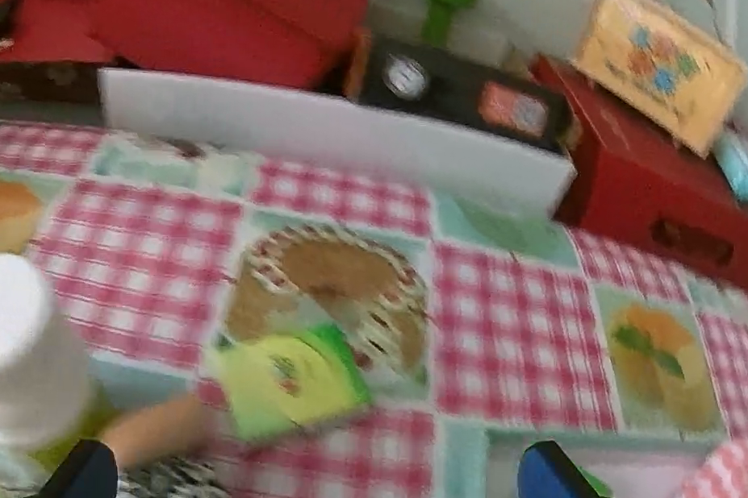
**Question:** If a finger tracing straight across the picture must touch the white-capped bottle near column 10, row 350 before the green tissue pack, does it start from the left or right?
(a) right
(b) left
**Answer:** (b) left

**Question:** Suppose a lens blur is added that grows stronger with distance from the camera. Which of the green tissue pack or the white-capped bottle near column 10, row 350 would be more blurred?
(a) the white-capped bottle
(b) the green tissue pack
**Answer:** (b) the green tissue pack

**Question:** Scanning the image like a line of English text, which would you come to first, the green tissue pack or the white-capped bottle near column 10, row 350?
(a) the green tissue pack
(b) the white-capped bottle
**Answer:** (b) the white-capped bottle

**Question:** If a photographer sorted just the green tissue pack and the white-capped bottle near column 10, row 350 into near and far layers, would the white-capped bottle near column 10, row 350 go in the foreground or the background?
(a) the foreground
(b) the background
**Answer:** (a) the foreground

